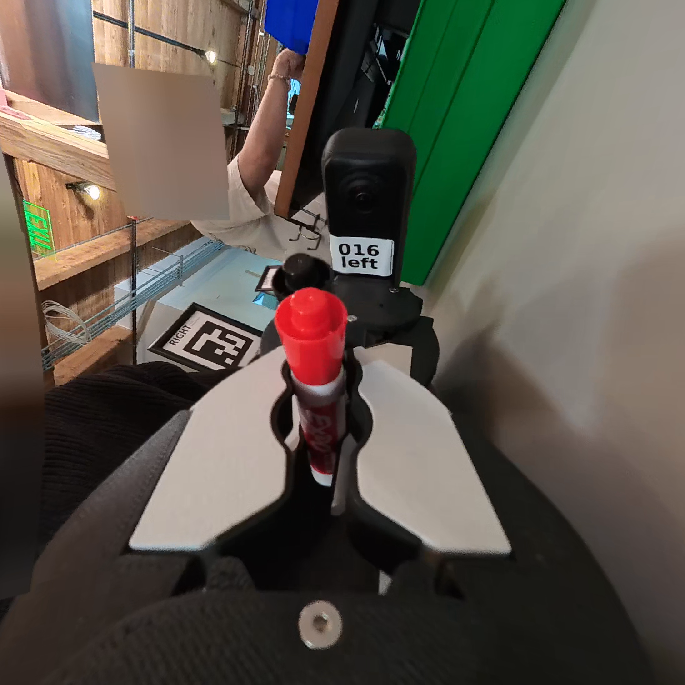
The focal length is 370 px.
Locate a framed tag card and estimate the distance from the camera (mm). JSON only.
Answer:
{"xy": [213, 342], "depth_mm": 1031}

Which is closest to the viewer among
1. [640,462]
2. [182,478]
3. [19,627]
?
[19,627]

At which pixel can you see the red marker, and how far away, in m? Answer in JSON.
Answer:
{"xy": [312, 342], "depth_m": 0.091}

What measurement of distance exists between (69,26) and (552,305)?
2.74 meters

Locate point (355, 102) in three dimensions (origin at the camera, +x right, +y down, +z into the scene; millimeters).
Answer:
(32, -759, 1248)

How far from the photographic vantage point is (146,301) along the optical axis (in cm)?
413.7

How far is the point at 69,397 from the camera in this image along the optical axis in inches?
13.30

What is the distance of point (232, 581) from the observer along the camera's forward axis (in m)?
0.05

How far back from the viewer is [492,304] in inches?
8.80

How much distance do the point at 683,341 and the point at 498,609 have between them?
0.282ft

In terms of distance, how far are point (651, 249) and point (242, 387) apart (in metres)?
0.13

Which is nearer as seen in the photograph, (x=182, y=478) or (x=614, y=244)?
(x=182, y=478)

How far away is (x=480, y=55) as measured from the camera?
326 mm

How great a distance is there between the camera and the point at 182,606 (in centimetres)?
4.8

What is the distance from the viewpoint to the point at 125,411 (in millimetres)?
349

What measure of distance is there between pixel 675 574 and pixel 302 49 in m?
0.87

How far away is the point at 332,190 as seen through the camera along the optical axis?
19.4 cm

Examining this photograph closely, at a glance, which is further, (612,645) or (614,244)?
(614,244)

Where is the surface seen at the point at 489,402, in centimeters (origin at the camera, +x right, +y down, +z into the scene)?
(7.0, 3.0, 18.1)

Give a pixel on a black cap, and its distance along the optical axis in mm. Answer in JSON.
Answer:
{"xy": [300, 272], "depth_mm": 114}

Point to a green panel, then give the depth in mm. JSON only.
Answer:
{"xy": [477, 101], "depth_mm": 342}
